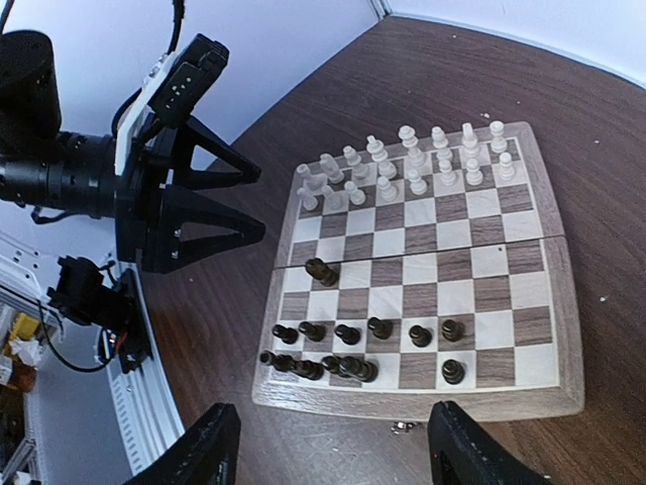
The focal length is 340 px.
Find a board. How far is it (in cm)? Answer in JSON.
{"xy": [474, 255], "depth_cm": 27.3}
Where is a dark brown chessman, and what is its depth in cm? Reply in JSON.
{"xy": [317, 268], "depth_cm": 32.3}
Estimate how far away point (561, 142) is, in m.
0.304
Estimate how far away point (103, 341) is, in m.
0.503
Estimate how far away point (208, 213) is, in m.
0.202
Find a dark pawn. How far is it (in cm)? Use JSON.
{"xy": [350, 335], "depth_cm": 27.6}
